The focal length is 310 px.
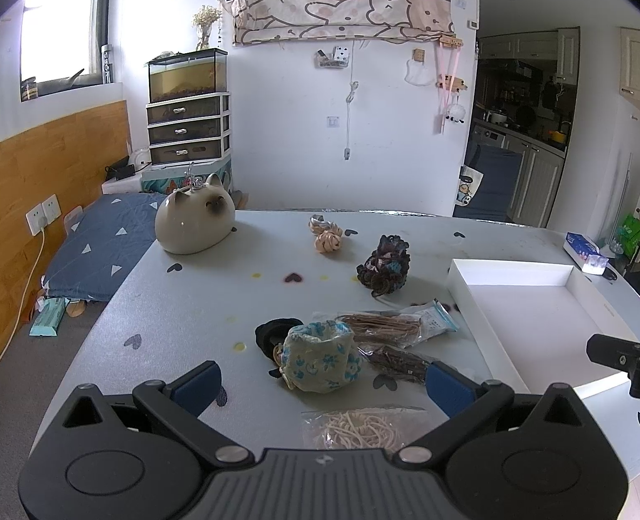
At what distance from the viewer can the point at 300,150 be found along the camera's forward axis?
141.1 centimetres

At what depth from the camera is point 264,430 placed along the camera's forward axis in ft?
0.896

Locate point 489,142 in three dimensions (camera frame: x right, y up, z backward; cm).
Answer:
(173.2, 126.5, -271.1)

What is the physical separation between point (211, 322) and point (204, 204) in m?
0.245

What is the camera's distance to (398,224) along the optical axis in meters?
0.690

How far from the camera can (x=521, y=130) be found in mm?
2401

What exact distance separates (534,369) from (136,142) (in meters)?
1.749

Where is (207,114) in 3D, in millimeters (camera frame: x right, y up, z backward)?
(-446, 593, -1096)

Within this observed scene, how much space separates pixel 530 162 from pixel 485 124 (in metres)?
0.876

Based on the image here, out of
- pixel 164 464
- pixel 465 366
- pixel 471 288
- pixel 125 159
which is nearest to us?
pixel 164 464

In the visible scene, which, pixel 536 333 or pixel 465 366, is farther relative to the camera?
pixel 536 333

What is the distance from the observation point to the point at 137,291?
0.458 metres

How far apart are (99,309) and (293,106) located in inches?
44.65

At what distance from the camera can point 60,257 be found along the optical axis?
71.6 cm

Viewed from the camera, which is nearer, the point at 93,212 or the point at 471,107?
the point at 93,212

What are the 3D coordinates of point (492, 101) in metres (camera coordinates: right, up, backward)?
(2.043, 1.969, -2.975)

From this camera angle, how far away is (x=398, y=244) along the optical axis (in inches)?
18.58

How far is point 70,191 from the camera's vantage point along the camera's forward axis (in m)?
0.886

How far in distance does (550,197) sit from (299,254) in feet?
7.614

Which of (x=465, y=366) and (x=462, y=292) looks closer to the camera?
(x=465, y=366)

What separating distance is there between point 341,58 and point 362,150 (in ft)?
1.508

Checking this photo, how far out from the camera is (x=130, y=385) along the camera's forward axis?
0.304 m

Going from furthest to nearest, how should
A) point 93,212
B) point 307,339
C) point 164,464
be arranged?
1. point 93,212
2. point 307,339
3. point 164,464
